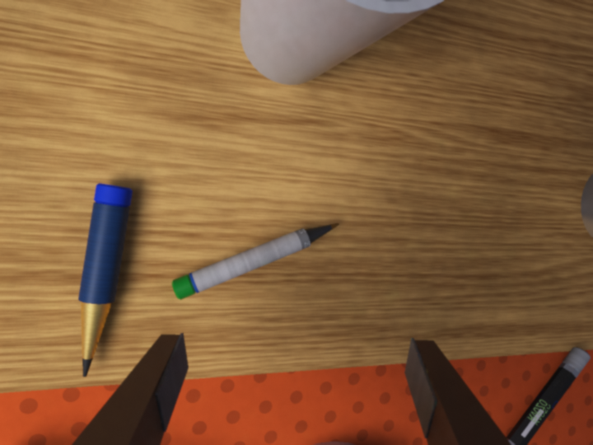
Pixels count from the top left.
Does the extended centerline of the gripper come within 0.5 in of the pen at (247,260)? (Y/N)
N.

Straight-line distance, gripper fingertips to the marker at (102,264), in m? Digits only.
0.093

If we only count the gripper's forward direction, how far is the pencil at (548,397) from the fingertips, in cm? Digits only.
7.5

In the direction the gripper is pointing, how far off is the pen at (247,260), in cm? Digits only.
5.8

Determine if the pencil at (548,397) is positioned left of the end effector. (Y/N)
N.

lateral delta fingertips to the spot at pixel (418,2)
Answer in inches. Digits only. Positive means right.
1.3

